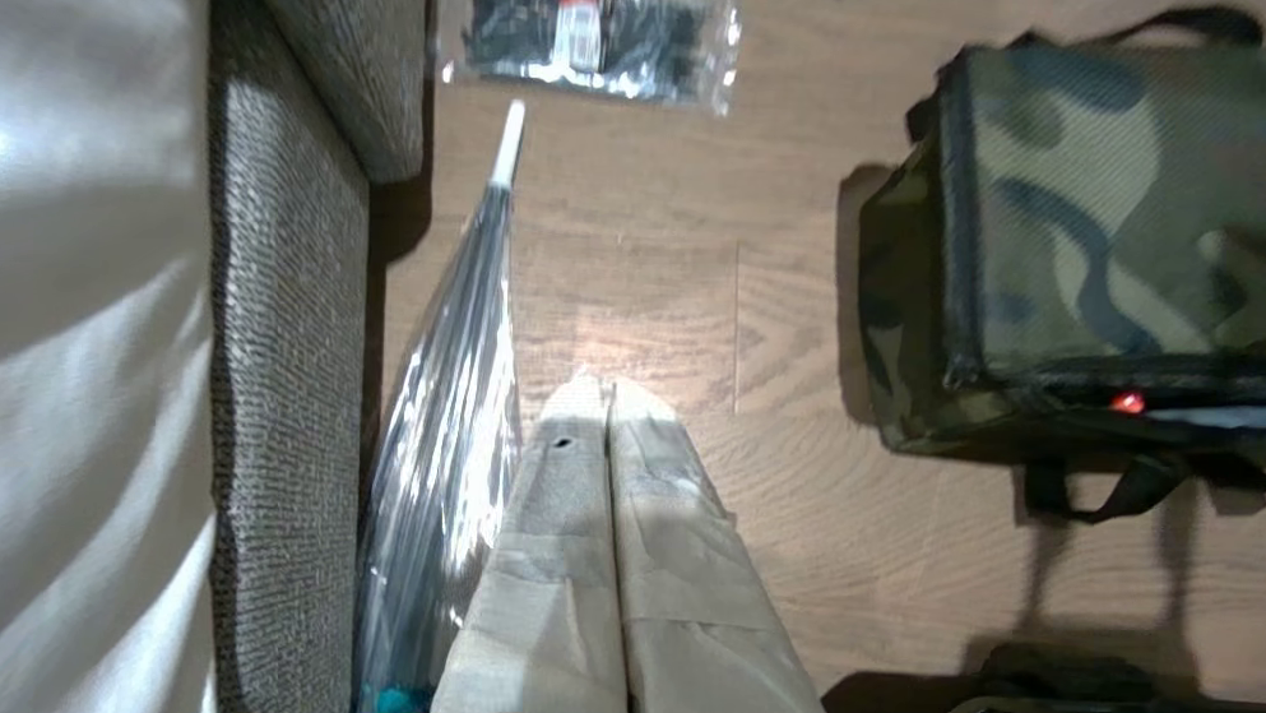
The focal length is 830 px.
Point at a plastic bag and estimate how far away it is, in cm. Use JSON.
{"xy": [616, 36], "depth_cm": 63.1}
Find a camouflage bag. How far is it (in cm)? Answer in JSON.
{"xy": [1098, 234], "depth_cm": 44.2}
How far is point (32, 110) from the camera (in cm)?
18.5
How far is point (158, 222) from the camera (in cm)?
24.8
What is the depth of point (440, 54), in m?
0.639
